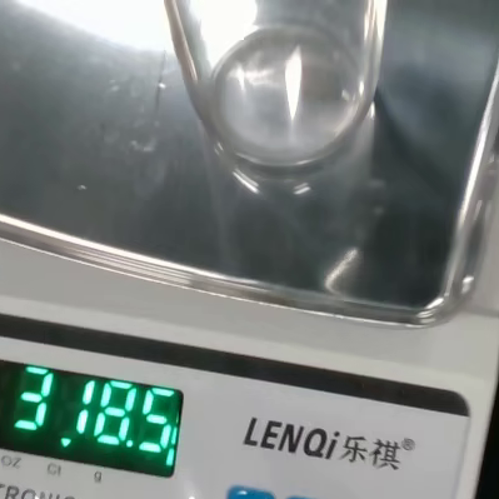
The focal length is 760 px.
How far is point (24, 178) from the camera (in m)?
0.197
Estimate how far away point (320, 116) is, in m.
0.204
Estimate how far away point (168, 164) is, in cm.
19.9
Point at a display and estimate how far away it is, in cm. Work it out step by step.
Location: (36, 409)
Opposite edges: (40, 454), (56, 369)
Size in pixels = √((56 − 40)² + (454 − 369)²) = 86 px
Actual size ≈ 2.5 cm
Depth = focal length × actual size ÷ size in pixels = 760 × 2.5 ÷ 86 = 22.1 cm
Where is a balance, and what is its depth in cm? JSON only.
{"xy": [219, 225], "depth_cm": 19.4}
